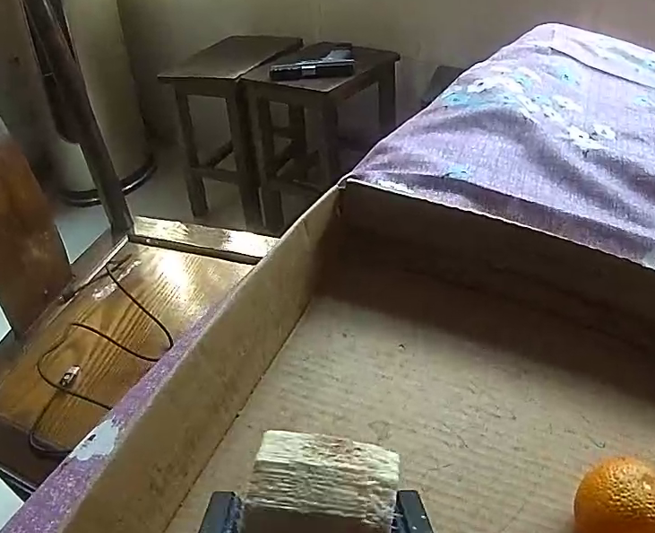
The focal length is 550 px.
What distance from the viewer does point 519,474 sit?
17.2 centimetres

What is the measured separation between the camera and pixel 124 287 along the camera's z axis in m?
0.671

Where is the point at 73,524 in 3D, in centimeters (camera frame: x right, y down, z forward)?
(-6.7, 6.4, 12.0)

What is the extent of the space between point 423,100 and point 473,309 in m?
1.334

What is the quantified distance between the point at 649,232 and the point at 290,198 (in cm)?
133.3

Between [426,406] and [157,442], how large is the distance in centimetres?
9.7

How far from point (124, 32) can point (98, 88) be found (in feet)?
1.015

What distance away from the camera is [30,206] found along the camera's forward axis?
1.982ft

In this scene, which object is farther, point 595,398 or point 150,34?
point 150,34

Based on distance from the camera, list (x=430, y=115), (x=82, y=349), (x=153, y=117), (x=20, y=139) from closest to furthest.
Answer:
(x=430, y=115)
(x=82, y=349)
(x=20, y=139)
(x=153, y=117)

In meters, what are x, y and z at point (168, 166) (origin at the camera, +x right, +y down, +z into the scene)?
(-0.578, -0.380, 1.950)

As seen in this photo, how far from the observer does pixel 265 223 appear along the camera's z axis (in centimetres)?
158.0

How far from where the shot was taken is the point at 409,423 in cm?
18.9

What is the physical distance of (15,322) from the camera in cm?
60.4

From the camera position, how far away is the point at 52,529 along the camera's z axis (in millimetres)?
163

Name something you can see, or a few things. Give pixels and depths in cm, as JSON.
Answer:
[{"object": "cardboard tray", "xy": [408, 351], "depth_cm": 21.5}]

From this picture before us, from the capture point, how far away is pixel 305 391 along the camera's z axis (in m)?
0.200

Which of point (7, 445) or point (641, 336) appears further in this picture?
point (7, 445)
